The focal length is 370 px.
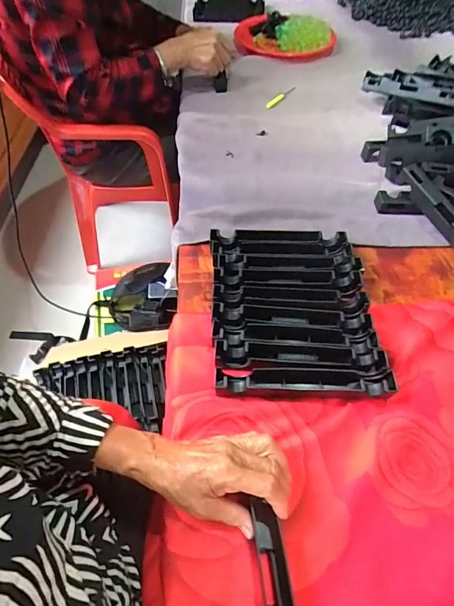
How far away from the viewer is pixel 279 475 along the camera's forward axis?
33.3 centimetres

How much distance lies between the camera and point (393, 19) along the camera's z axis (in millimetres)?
1057

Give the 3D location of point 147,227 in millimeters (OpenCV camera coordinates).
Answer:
(-302, -289, 1413)

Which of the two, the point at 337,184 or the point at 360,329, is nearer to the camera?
the point at 360,329

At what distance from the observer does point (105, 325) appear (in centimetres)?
99.0

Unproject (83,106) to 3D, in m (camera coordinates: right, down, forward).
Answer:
(-0.312, -0.424, 0.799)

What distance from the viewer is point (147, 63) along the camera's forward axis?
2.621 feet

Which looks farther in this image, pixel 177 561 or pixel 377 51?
pixel 377 51

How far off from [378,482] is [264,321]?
20.6cm

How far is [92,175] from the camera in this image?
97.6 centimetres

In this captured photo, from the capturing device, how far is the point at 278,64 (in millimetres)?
897

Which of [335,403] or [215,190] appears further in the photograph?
[215,190]

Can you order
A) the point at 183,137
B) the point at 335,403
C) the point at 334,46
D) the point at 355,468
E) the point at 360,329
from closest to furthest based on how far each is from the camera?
the point at 355,468
the point at 335,403
the point at 360,329
the point at 183,137
the point at 334,46

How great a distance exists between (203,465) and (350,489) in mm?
155

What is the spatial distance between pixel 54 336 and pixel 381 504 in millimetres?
1002

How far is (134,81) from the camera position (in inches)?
30.19

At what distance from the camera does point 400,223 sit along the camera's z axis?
1.913ft

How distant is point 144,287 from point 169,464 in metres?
0.739

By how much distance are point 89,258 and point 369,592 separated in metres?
1.160

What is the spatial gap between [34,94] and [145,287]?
50.4 centimetres

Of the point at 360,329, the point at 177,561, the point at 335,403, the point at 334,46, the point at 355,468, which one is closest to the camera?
the point at 177,561

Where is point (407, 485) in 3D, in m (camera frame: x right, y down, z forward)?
(0.180, 0.182, 0.369)

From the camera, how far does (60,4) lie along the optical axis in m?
0.671
